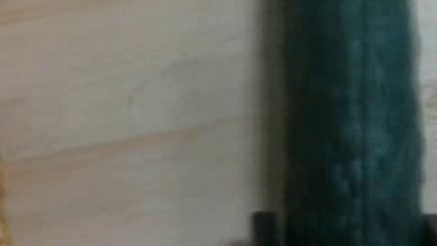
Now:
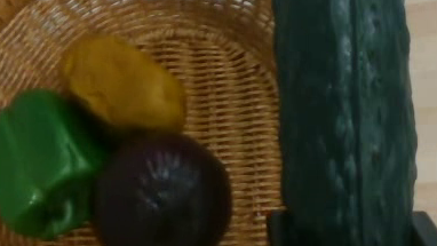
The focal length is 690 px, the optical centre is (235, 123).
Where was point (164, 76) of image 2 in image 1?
out of view
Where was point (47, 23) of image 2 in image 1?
out of view
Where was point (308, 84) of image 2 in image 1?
moved
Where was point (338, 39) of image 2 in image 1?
moved
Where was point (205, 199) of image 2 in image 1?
out of view
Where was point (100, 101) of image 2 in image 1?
out of view
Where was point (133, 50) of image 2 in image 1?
out of view
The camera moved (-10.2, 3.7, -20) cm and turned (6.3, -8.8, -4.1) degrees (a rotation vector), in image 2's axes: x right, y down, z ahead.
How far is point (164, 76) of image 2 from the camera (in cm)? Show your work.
Match in image 1: out of view, so can't triangulate
Estimated depth ≈ 41.7 cm
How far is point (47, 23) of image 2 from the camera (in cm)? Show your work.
Match in image 1: out of view, so can't triangulate
Estimated depth ≈ 46.9 cm
